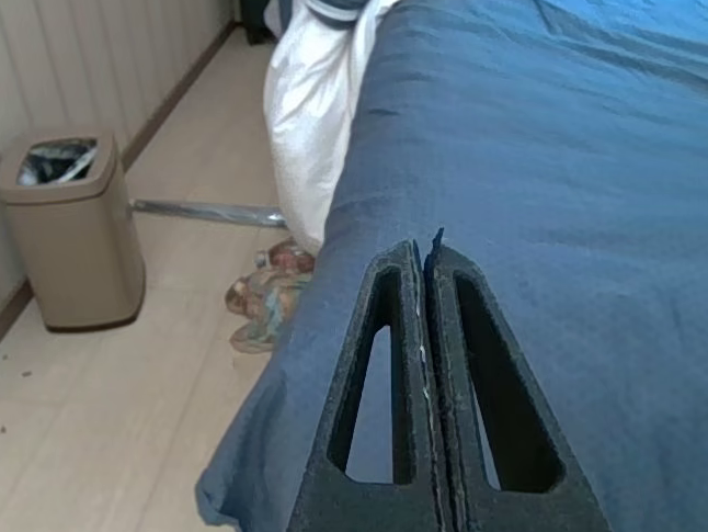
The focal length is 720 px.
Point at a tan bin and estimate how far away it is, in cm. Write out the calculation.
Pixel: (72, 217)
Opposite edges: (48, 132), (93, 328)
Span in pixels = √((93 − 48)² + (328 − 132)²) = 201 px
Actual span ≈ 32.7 cm
Distance from the camera = focal length × actual span / span in pixels = 720 × 32.7 / 201 = 117.1 cm
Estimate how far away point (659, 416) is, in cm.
39.6
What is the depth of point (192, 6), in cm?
184.8
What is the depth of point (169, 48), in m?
1.74
